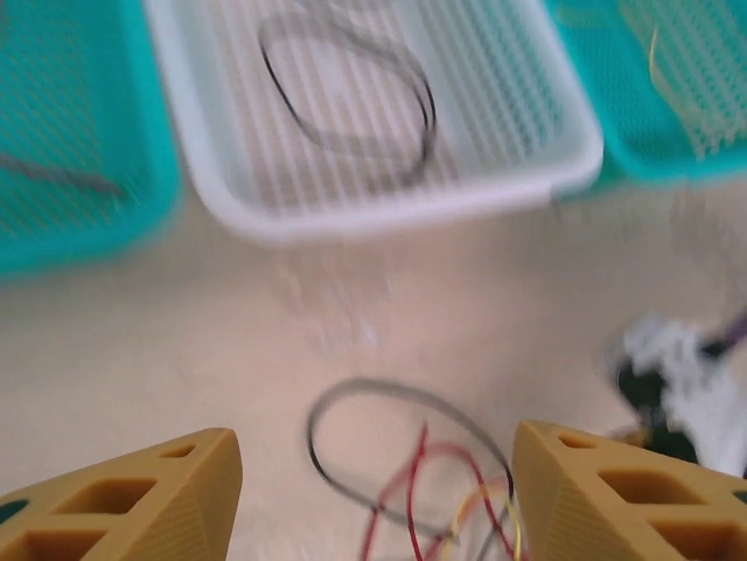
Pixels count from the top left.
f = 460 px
Q1. How far apart sideways are the gripper tips and the white basket at (519,139), and in what direction?
A1. Right: 4.5 inches

Q2. how far do the fingers have to go forward to get to the teal basket at (89,166)
A2. 9.3 inches

Q3. I'm aiming for the teal basket at (89,166): left or right from here?
A3. Left

Q4. How far forward along the tool axis does the white basket at (519,139) sit relative to the gripper's fingertips?
A4. 11.5 inches

Q5. up or down in the cam view to aim at the white basket at (519,139)
A5. Up

